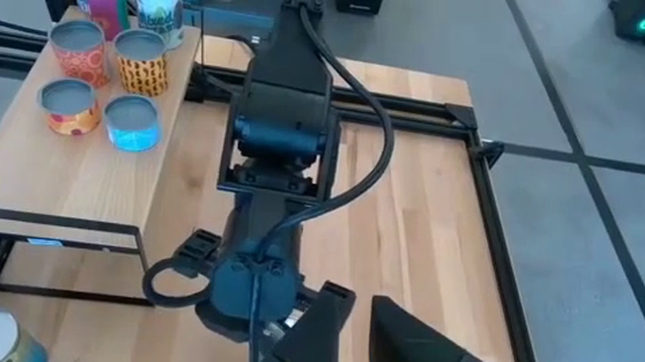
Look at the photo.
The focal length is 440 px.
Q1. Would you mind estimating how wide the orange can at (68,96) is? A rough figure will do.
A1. I'd put it at 6 centimeters.

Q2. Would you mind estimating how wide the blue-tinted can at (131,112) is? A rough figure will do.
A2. I'd put it at 6 centimeters.

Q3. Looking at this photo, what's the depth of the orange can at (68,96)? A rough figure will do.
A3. 52 centimeters, roughly.

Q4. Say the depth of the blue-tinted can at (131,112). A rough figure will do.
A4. Looks like 53 centimeters.

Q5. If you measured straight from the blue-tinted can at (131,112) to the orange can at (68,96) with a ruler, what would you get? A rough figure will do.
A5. That's roughly 7 centimeters.

